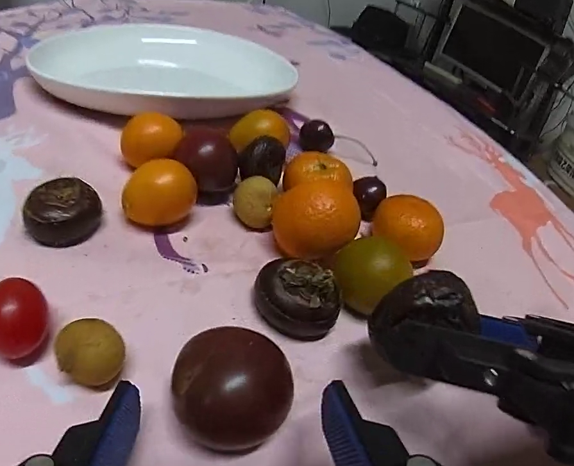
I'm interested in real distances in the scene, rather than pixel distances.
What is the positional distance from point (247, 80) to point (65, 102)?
0.187m

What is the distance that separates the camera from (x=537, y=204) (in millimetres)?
388

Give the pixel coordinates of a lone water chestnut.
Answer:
(62,210)

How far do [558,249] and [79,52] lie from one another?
1.726 feet

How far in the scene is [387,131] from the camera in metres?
0.390

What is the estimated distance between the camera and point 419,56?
135.5 cm

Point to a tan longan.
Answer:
(90, 351)

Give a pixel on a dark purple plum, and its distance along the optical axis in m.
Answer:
(233, 389), 0.108 m

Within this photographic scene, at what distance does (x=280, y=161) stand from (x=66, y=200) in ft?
0.411

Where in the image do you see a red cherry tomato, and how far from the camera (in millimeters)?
(14, 318), 112 millimeters

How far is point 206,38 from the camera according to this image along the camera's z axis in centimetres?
42.9

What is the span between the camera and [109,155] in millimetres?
237

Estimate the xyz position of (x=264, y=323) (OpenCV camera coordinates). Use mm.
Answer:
(-10, 39, 168)

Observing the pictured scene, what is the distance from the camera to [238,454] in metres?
0.120

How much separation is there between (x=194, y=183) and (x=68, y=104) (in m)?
0.167

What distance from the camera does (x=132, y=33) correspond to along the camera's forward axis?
402 millimetres

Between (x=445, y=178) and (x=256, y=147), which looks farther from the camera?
(x=445, y=178)

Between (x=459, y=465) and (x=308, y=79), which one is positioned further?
(x=308, y=79)

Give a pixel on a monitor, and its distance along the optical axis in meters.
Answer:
(492, 43), 1.294 meters

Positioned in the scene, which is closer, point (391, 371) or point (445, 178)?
point (391, 371)

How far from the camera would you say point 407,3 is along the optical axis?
4.540 ft

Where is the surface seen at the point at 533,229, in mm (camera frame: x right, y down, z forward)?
(243, -12, 334)

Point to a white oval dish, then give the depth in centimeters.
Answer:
[165, 69], 37.3 centimeters
